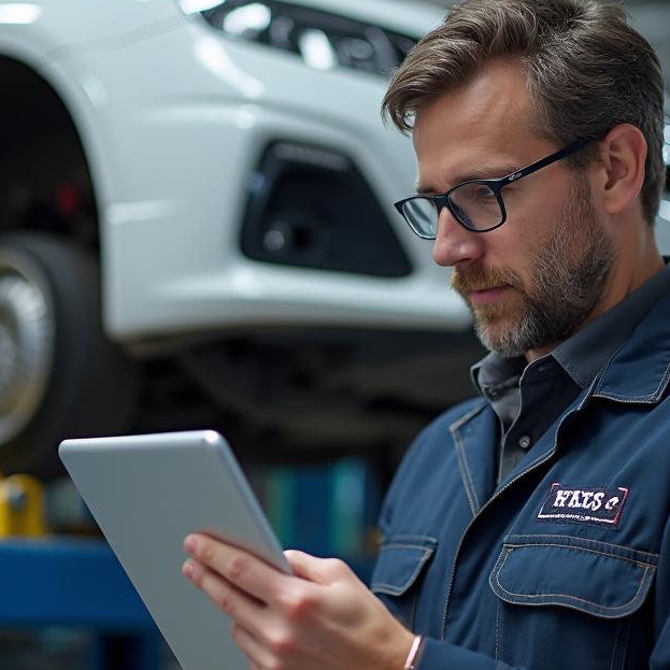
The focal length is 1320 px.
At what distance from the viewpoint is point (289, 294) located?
2.15 m

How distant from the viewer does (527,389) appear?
1204 mm

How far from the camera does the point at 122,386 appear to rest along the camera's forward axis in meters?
2.30

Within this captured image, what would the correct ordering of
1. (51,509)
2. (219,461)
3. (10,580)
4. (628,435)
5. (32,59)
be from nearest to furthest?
(219,461), (628,435), (10,580), (32,59), (51,509)

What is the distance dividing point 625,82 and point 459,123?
0.15 metres

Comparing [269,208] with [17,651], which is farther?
[17,651]

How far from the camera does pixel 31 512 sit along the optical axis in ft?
6.96

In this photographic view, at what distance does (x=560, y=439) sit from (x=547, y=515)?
7 centimetres

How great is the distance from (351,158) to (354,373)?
1.49 feet

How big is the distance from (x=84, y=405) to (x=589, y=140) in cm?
129

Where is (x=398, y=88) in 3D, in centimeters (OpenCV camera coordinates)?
(6, -23, 123)

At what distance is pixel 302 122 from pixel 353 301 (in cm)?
31

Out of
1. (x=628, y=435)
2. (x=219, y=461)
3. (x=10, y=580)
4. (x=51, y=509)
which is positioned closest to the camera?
(x=219, y=461)

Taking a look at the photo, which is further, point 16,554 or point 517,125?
point 16,554

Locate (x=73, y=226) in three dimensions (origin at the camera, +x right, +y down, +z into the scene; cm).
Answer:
(-51, -21, 258)

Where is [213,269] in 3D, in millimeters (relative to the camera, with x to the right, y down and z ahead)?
(-196, -105, 2135)

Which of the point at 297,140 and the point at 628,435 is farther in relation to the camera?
the point at 297,140

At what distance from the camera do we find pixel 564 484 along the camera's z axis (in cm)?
108

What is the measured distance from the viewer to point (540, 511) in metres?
1.09

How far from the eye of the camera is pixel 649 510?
1.00 meters

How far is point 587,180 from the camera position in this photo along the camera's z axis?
117 cm

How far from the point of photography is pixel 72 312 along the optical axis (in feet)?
7.39

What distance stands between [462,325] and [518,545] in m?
1.20
